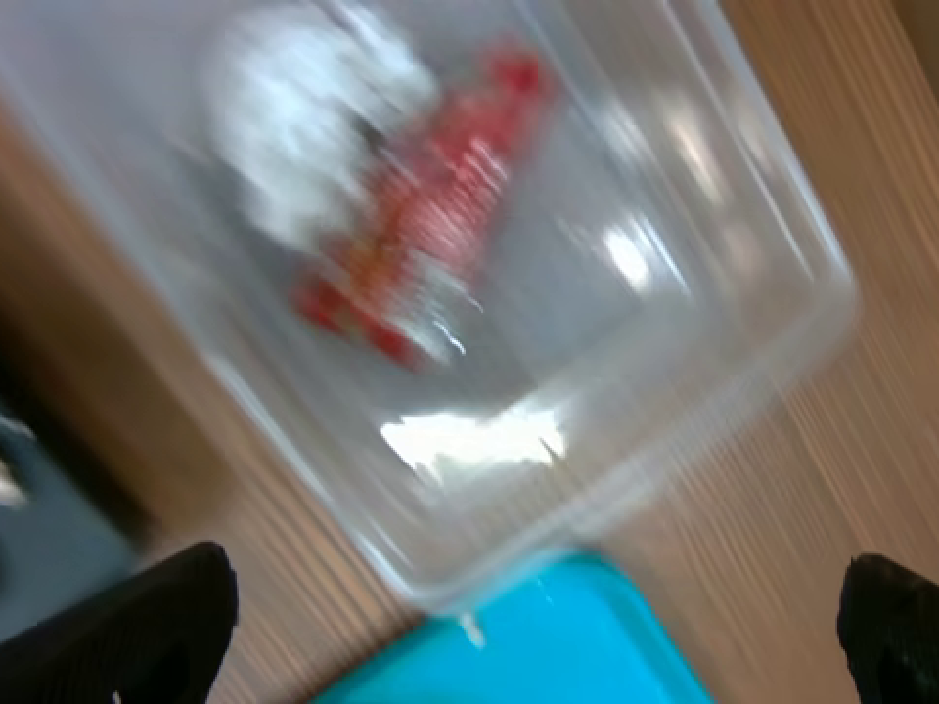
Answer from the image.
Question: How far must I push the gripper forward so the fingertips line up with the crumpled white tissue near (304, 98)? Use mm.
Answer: 195 mm

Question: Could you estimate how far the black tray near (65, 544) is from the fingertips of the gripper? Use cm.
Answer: 25.7 cm

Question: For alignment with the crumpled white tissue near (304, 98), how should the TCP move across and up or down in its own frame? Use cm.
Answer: Left: 9.2 cm / up: 5.3 cm

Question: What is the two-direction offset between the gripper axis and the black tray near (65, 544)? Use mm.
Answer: Left: 195 mm / down: 112 mm

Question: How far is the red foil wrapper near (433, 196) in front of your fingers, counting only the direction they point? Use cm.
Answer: 18.7 cm

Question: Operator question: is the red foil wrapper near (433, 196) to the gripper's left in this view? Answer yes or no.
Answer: Yes

